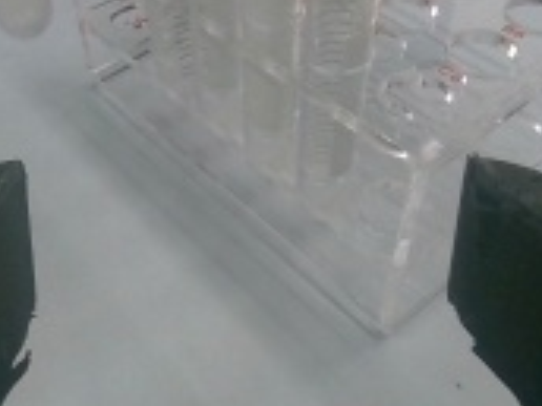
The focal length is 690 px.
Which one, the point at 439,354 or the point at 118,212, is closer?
the point at 439,354

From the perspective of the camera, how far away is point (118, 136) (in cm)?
25.0

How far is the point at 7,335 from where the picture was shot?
0.087m

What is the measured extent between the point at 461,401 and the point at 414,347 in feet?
0.061

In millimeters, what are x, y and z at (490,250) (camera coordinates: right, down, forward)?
(30, 7, 98)

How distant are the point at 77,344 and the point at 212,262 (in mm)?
49

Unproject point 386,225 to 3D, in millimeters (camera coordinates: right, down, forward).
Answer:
(31, 6, 194)

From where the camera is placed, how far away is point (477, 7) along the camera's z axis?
183mm

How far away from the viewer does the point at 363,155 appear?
164 millimetres

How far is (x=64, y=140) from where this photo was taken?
0.249 m

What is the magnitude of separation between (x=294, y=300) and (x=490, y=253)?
11.4 cm

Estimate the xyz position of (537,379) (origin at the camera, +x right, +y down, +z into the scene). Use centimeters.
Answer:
(3.3, 2.2, 8.9)

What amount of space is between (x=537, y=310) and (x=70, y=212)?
0.172m

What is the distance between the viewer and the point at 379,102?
0.531ft

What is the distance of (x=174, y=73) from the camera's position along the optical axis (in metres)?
0.218

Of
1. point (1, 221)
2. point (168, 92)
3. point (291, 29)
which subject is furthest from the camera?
point (168, 92)

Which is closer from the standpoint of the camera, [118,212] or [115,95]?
[118,212]

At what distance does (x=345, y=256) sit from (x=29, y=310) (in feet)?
0.440

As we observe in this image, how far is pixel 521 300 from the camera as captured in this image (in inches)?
3.60

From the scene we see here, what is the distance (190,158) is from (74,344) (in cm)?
8.0

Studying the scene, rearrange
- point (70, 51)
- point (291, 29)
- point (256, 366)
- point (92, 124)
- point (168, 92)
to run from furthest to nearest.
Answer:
point (70, 51)
point (92, 124)
point (168, 92)
point (256, 366)
point (291, 29)

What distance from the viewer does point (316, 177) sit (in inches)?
7.55
